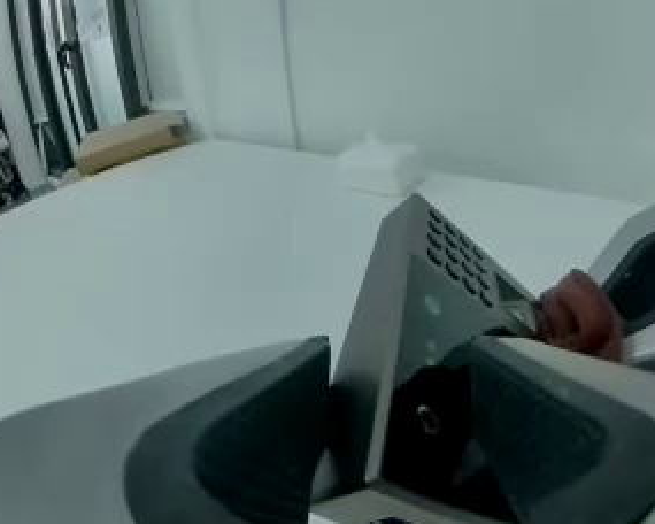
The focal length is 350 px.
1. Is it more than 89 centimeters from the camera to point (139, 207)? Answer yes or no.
No.
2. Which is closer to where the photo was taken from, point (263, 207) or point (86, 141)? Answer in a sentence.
That would be point (263, 207).
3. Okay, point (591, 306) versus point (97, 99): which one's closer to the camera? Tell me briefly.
Closer: point (591, 306)
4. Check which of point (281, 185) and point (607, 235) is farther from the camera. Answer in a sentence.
That's point (281, 185).
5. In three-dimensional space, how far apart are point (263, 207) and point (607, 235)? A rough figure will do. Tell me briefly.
Around 44 centimeters.
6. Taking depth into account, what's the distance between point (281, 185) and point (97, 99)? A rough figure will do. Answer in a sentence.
My estimate is 214 centimeters.
